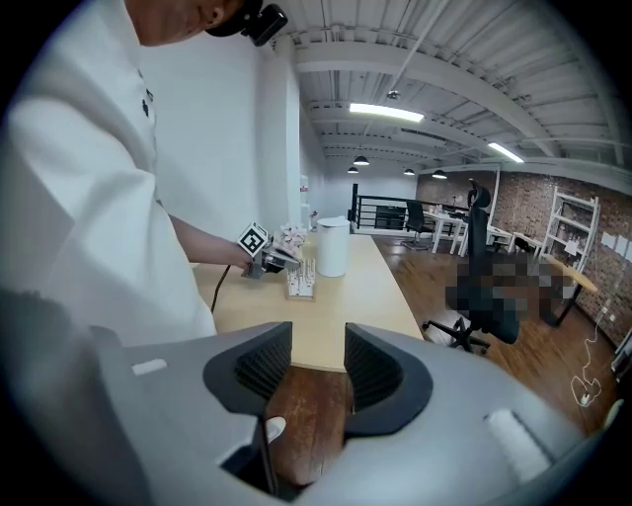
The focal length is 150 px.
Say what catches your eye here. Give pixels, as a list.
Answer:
- dark plank floor (309, 420)

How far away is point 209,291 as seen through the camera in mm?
504

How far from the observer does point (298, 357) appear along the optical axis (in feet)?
1.004

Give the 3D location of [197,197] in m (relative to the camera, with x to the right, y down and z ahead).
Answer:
(-0.657, -0.290, 0.661)

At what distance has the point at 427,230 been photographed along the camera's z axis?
2668 millimetres

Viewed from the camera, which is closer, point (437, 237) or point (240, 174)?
point (240, 174)

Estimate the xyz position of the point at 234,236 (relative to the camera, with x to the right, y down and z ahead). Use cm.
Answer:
(-61.8, -10.0, 101.6)

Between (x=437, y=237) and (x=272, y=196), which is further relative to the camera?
(x=437, y=237)

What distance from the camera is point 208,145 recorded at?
0.654 meters

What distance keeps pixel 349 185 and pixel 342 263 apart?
5.543 metres

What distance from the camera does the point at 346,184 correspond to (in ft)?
17.780

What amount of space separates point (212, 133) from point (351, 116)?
131.39 inches

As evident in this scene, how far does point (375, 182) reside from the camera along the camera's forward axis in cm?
526.8

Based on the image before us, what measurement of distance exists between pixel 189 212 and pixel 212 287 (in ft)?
1.392

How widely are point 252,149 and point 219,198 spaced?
607 mm

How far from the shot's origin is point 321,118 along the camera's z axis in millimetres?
2799

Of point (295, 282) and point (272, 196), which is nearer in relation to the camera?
point (295, 282)

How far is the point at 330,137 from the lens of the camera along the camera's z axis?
442.4 cm
